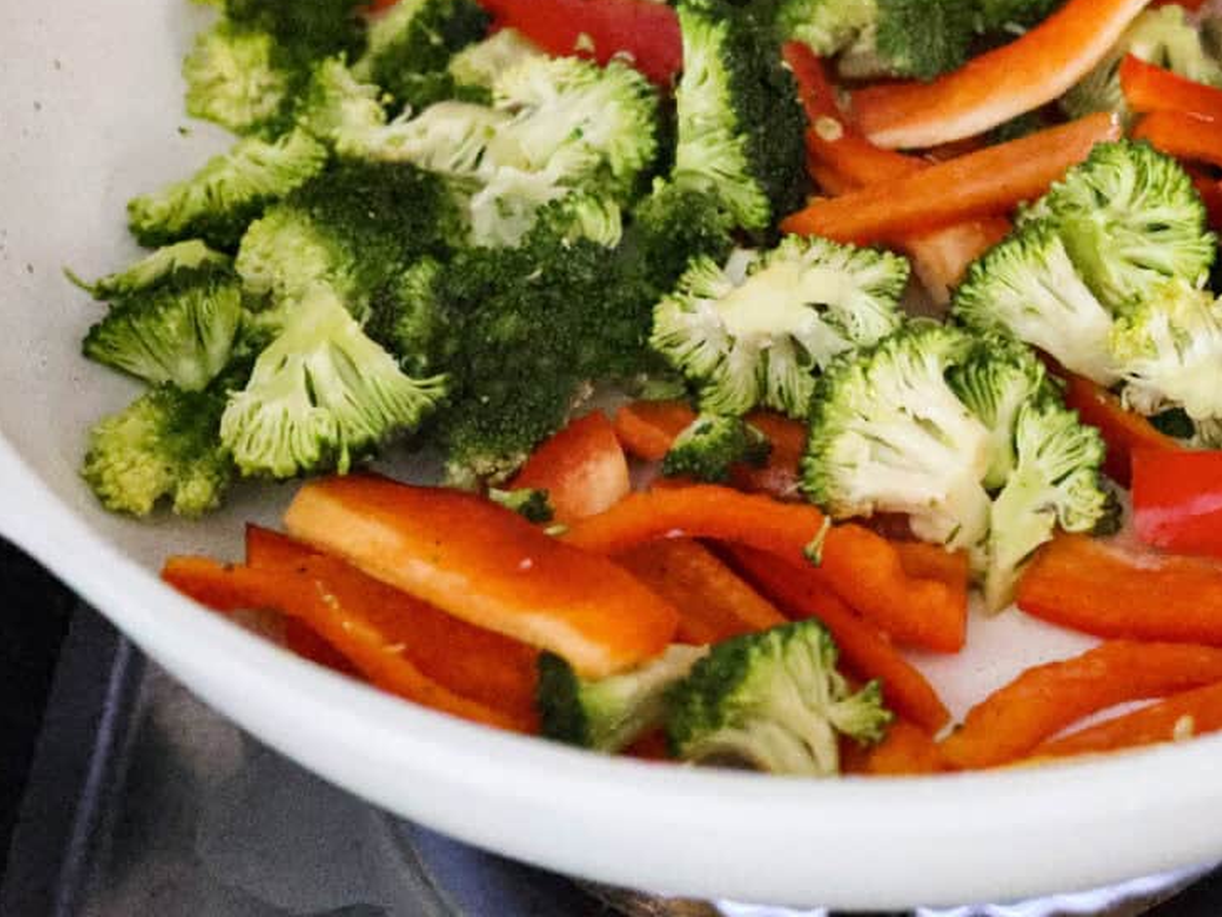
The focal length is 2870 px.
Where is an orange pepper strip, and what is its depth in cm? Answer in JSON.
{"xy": [792, 540], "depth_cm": 39.9}
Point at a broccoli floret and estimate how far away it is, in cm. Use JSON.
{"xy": [776, 321], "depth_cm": 42.1}
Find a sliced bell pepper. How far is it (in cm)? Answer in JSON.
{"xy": [1204, 606], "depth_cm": 39.1}
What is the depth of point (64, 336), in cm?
42.7
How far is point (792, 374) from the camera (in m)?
0.427
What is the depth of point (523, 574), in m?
0.380
